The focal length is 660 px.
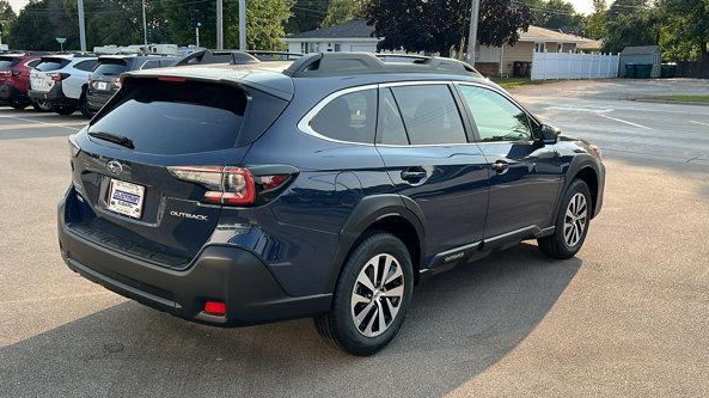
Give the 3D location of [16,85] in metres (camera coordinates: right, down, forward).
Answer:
(-9.48, -3.18, 18.41)

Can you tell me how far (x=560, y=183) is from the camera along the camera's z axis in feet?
18.3

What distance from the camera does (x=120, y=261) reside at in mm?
3567

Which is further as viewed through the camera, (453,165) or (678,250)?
(678,250)

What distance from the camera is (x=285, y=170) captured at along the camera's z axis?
11.1 feet

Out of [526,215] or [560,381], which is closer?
[560,381]

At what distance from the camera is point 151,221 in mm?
3511

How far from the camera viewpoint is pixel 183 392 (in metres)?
3.51

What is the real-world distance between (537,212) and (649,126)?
14602 mm

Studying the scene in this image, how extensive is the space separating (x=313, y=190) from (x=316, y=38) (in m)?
52.9

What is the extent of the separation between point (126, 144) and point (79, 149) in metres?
0.50

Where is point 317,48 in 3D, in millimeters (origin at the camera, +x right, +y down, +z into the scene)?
(-3177, -12903, 56545)

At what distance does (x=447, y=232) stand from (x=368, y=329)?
2.99ft

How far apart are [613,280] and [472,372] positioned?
2.24 metres

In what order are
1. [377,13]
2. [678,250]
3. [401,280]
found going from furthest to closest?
[377,13]
[678,250]
[401,280]

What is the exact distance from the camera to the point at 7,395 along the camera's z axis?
341 cm

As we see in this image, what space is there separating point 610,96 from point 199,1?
2795 centimetres

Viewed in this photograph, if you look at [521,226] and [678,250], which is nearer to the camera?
[521,226]

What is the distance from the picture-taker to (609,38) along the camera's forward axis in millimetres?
63166

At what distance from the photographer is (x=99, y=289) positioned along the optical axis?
4961 millimetres

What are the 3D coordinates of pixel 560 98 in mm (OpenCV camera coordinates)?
(9147, -4467, 29472)

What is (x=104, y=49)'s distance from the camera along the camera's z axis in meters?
41.7

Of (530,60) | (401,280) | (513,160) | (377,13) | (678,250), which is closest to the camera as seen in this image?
(401,280)
